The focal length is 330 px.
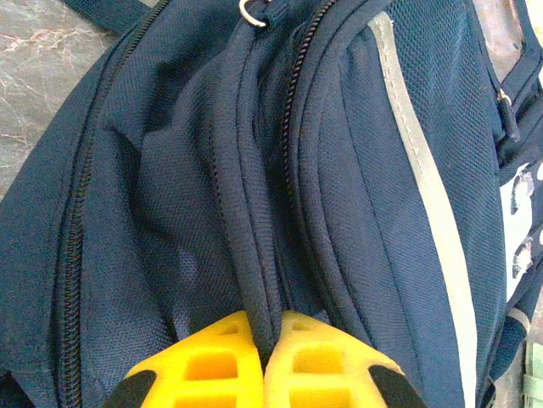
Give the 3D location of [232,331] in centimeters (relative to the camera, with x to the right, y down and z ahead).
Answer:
(-0.8, 3.0, 7.9)

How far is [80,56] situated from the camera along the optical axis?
17.2 cm

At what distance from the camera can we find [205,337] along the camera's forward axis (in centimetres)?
7.5

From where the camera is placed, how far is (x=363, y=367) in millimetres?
62

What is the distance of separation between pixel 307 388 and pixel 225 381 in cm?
1.5

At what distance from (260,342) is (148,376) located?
0.076 ft

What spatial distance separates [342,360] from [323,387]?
0.037 feet

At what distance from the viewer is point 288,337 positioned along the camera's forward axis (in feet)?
0.243

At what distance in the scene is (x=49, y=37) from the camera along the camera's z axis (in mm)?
165

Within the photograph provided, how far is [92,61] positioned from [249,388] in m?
0.183

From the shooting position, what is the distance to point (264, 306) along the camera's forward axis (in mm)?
75

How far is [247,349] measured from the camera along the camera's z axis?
7.0cm

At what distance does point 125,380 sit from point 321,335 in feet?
0.134

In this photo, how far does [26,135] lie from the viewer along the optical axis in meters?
0.156

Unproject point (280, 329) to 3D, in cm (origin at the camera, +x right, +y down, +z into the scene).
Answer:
(0.3, 2.9, 7.7)

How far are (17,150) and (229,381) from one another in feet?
0.508

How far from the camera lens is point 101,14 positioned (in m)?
0.175

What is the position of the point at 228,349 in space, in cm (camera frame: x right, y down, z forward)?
(-0.8, 3.1, 7.1)
